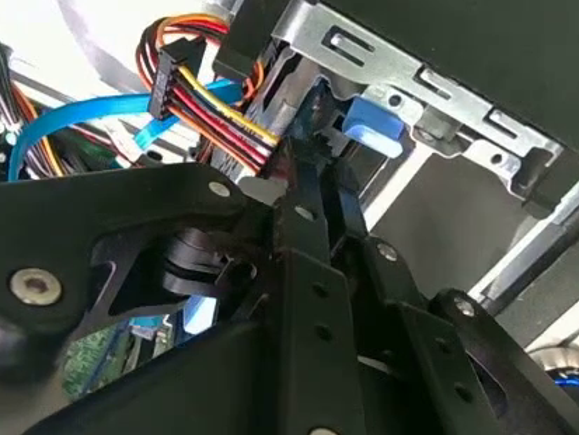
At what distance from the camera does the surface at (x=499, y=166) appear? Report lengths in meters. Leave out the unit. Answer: 0.160
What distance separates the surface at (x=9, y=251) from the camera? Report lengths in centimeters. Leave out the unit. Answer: 7.2
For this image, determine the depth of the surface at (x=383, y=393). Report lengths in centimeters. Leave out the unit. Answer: 8.8
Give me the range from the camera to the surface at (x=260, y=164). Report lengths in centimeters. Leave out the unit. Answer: 15.6
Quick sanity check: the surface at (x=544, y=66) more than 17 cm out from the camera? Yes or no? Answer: No
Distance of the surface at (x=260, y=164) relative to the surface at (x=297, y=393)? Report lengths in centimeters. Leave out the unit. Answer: 9.5
